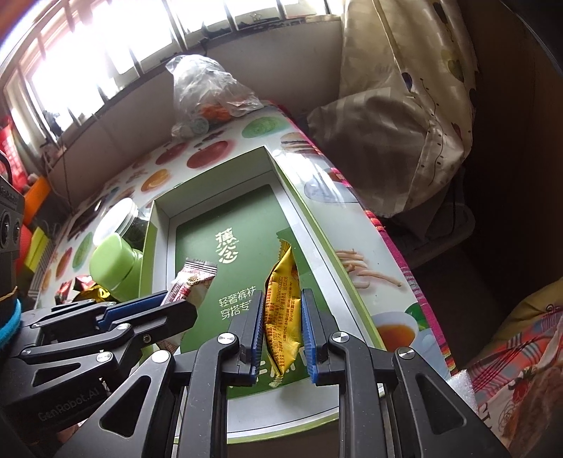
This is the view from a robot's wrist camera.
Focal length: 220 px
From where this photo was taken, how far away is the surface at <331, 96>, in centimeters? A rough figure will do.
The surface at <331, 96> sits about 53 centimeters away.

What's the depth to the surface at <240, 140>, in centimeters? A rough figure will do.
Estimated at 34 centimeters.

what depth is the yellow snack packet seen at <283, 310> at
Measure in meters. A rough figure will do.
Around 0.11 meters.

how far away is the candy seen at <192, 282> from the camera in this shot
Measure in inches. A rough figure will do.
Somewhere near 5 inches.

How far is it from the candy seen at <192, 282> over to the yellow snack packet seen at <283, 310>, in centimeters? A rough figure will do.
roughly 6 centimeters

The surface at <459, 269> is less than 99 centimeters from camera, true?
yes

